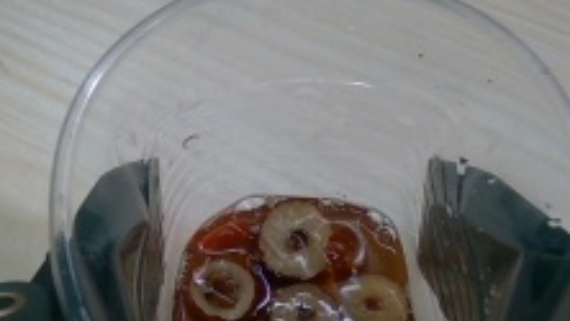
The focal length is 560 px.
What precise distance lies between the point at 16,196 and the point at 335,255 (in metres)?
0.113

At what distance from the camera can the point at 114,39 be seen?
21.0 cm

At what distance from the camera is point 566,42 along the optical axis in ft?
0.737

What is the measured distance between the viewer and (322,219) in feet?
0.367

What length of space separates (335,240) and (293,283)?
1.4cm

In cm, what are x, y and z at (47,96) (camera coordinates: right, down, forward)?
(-8.4, -2.3, 19.2)

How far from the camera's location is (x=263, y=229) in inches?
4.27

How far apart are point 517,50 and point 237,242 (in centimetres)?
15.0

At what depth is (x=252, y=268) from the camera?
0.102 meters

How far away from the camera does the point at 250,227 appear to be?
0.360 feet

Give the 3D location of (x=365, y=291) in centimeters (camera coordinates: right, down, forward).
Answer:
(1.4, 2.3, 10.1)

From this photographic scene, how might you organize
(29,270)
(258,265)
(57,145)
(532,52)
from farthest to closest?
(532,52) → (57,145) → (29,270) → (258,265)

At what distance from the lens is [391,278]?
0.105 meters

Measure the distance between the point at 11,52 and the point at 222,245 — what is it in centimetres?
14.3

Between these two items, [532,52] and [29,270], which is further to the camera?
[532,52]

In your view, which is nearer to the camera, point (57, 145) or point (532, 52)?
point (57, 145)

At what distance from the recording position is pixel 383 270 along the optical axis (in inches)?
4.21

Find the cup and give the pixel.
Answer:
(329, 191)
